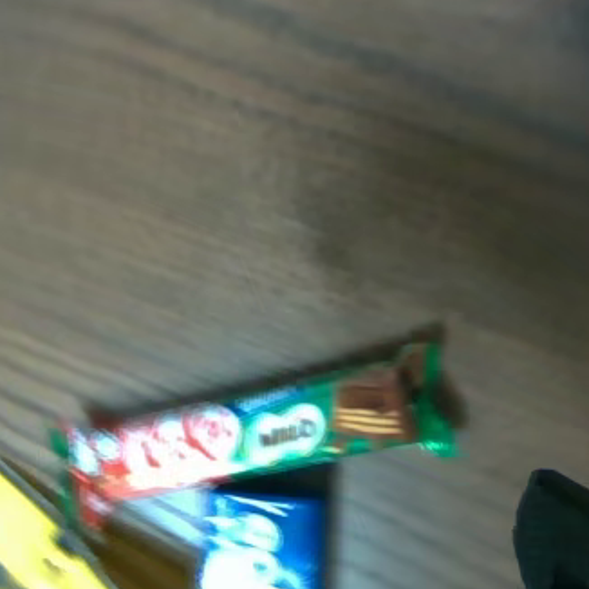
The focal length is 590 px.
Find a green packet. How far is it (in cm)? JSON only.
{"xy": [353, 411], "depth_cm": 18.9}
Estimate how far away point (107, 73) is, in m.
0.24
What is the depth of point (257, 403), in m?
0.20
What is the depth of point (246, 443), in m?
0.20
